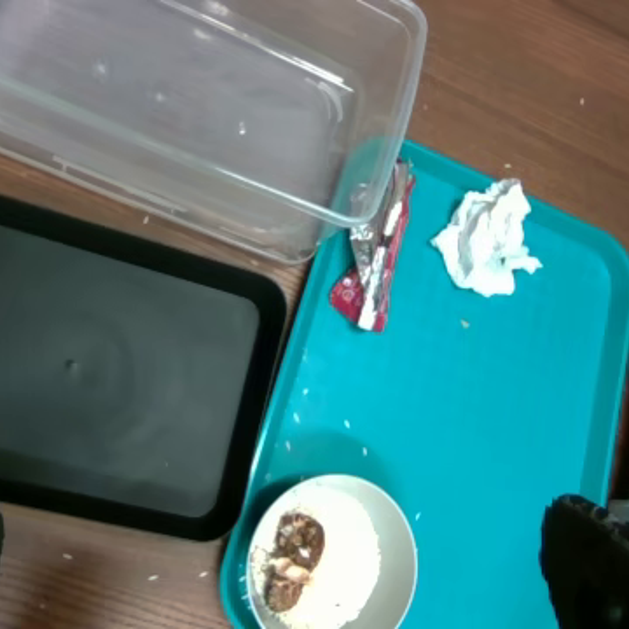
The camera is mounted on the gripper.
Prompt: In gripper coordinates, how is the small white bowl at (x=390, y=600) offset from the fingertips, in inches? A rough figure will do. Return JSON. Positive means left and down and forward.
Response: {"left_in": -3, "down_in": 11, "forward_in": 8}

